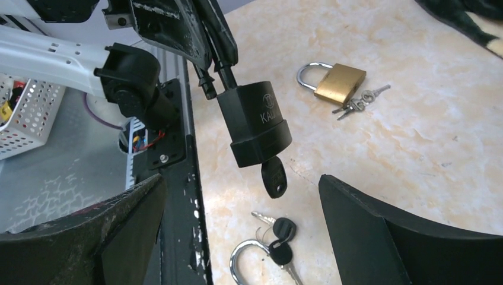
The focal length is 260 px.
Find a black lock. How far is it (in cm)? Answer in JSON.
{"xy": [257, 126], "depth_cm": 15.5}
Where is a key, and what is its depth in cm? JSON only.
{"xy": [280, 249], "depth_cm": 30.0}
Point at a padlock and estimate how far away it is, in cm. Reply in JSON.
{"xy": [339, 84], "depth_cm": 38.0}
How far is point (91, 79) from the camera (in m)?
0.343
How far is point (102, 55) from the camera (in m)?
0.351
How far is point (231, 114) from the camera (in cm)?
15.3
